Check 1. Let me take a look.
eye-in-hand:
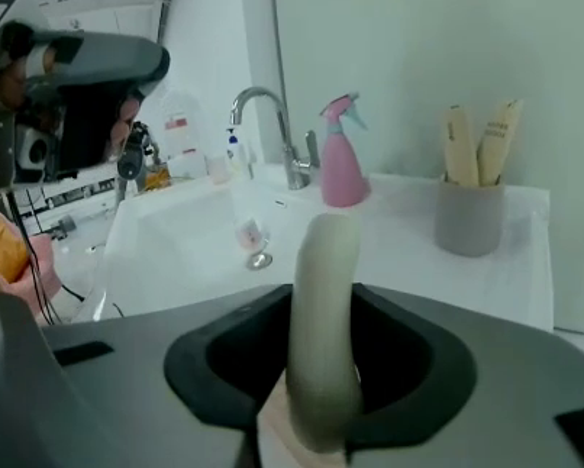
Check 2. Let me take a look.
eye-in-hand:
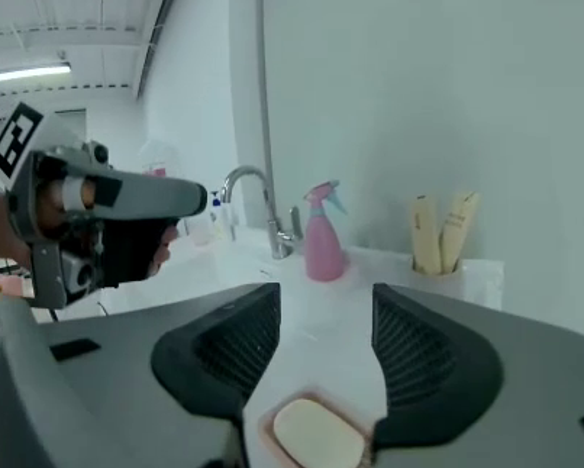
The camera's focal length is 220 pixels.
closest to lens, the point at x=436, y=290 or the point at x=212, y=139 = point at x=436, y=290
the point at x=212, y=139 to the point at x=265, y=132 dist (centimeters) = 28.1
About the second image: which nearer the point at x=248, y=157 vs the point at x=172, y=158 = point at x=248, y=157
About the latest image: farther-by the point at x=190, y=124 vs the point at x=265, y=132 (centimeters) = 31.0
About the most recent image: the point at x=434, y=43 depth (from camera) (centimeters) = 30.4
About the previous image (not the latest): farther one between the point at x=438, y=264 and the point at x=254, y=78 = point at x=254, y=78
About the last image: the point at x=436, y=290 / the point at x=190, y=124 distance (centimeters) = 136.3
